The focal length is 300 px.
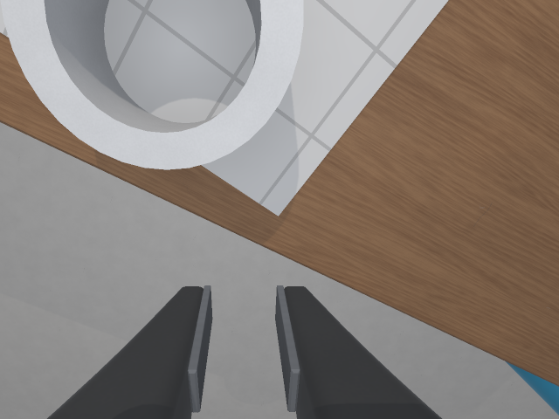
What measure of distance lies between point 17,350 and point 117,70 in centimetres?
154.1

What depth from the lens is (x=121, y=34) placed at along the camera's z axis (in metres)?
0.142

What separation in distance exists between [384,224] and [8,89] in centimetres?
22.7

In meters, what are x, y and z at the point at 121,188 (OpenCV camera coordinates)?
(-0.530, -0.069, 0.949)

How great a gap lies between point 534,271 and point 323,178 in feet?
0.528

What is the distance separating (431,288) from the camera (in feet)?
0.719

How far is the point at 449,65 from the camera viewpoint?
16.9 centimetres

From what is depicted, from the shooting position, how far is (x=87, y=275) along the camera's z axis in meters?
1.042

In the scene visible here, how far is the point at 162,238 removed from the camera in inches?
40.47

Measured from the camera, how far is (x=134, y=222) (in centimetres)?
99.4

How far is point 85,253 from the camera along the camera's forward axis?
1.012 metres

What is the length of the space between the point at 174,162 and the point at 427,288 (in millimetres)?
188

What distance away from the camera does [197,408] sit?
0.067 m

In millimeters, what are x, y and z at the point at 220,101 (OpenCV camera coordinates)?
(-33, -58, 159)

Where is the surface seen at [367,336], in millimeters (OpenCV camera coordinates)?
(348, 520, 1283)

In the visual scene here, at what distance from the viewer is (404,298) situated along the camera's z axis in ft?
0.720
